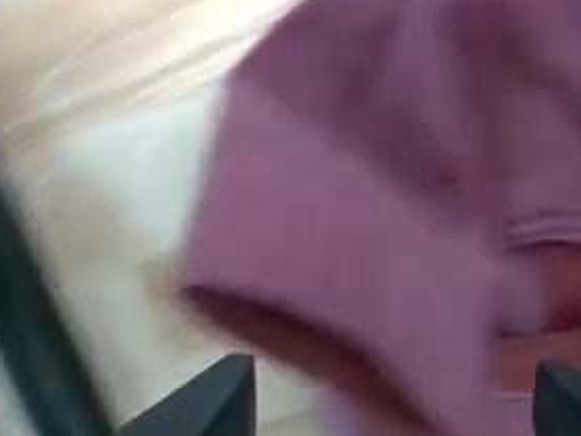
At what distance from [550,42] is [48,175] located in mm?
156

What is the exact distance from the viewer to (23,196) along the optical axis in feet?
0.743

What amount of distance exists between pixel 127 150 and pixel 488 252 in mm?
115

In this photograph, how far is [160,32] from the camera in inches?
8.12

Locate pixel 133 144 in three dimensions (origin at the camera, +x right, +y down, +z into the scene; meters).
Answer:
(-0.048, -0.022, 0.216)

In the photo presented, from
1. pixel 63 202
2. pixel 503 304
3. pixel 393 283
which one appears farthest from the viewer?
pixel 63 202

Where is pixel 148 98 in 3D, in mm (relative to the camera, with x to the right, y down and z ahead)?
(-43, -36, 211)

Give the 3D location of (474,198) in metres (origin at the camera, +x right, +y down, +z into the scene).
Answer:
(0.050, -0.005, 0.178)

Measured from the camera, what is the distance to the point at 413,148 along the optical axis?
0.564 ft

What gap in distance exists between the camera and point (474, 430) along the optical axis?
6.53 inches

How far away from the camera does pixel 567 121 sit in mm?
176

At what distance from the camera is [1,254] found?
0.698ft

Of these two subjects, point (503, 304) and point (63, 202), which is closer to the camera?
point (503, 304)

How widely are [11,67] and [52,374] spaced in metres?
0.098

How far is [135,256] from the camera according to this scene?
22.4cm

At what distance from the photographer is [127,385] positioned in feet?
0.773

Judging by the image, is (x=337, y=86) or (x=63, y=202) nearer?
(x=337, y=86)

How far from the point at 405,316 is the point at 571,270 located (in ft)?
0.197

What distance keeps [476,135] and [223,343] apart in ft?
0.353

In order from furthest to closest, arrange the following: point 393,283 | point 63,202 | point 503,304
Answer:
point 63,202 > point 503,304 > point 393,283

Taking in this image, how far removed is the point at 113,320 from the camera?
0.231 metres
